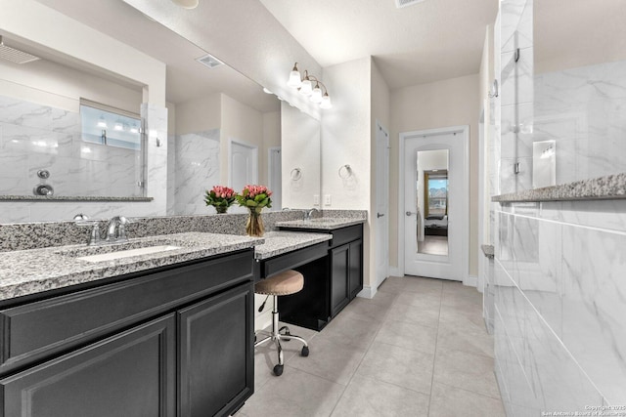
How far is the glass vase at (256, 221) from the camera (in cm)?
201.0
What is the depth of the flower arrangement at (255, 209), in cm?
198.4
